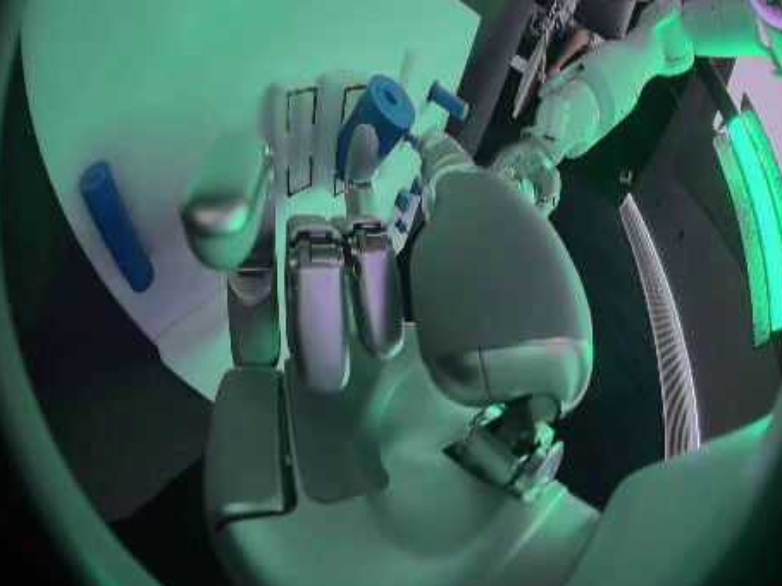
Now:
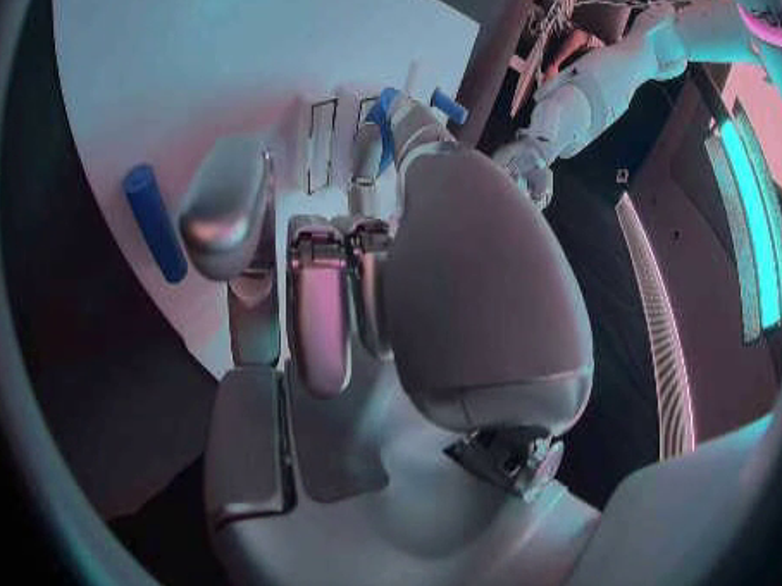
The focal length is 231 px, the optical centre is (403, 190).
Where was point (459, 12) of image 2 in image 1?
[459, 1]
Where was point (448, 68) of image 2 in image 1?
[448, 61]
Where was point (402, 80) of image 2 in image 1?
[395, 70]
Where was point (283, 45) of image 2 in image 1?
[258, 28]
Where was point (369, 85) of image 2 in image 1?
[356, 72]
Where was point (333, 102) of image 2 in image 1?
[312, 91]
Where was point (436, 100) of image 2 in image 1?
[435, 95]
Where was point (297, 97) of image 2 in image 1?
[272, 86]
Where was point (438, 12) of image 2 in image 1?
[436, 1]
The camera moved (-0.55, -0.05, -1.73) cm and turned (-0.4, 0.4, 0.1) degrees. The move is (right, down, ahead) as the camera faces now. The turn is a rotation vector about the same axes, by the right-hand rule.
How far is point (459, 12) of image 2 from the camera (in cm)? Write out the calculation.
Same point in image 1: (459, 1)
Lens distortion: too large to triangulate
Estimated depth ≈ 23.4 cm
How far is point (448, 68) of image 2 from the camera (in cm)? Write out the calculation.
Same point in image 1: (448, 61)
Lens distortion: too large to triangulate
Estimated depth ≈ 27.5 cm
